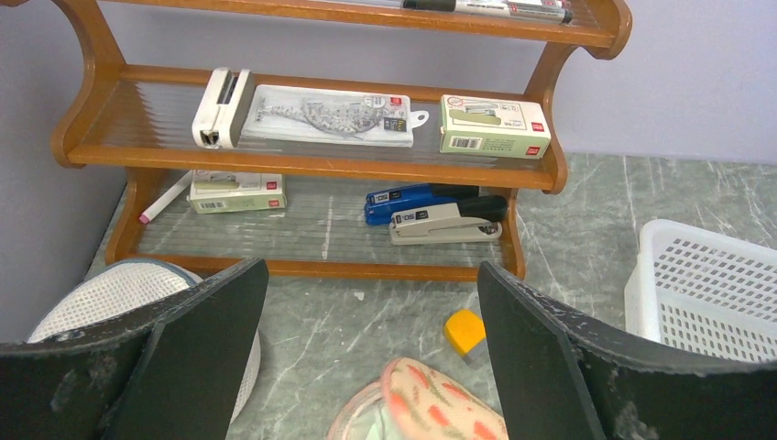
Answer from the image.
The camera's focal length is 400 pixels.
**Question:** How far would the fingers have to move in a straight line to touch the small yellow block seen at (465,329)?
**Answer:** 33.1 centimetres away.

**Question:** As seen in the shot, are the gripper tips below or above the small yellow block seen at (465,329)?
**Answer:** The gripper tips appear above the small yellow block seen at (465,329) in the shot.

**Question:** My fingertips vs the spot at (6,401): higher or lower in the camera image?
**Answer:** The fingertips are higher in the camera image.

